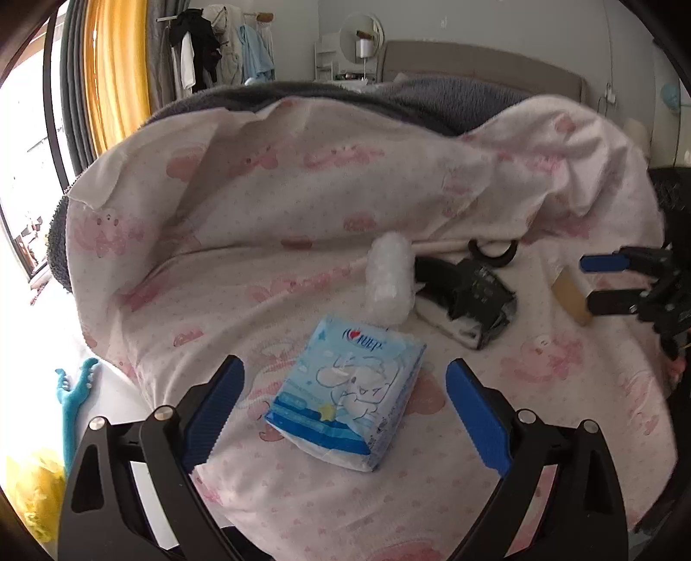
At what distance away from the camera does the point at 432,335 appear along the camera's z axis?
0.514ft

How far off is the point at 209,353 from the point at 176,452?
103mm

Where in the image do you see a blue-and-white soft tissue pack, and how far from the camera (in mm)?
(350, 401), 108 mm

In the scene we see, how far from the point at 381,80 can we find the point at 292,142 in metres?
2.04

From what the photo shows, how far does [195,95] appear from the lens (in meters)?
0.19

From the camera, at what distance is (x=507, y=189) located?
24.9 centimetres

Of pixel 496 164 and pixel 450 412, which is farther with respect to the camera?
pixel 496 164

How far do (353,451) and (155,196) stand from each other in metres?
0.21

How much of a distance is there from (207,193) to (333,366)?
18.8 centimetres

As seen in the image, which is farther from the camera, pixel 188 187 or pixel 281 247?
pixel 281 247

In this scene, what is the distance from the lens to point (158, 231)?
183 mm

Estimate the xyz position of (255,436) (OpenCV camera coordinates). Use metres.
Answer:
(-0.046, 0.079, 0.118)

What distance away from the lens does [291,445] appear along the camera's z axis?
0.372 feet

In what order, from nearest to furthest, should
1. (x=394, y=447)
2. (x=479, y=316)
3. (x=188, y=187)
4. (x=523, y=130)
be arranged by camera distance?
1. (x=394, y=447)
2. (x=479, y=316)
3. (x=188, y=187)
4. (x=523, y=130)

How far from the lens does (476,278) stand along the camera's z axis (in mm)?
177

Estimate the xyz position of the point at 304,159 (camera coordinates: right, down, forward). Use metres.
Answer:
(-0.036, -0.117, 0.225)

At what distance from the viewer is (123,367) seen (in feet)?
0.73

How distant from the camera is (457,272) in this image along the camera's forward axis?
15.8 cm
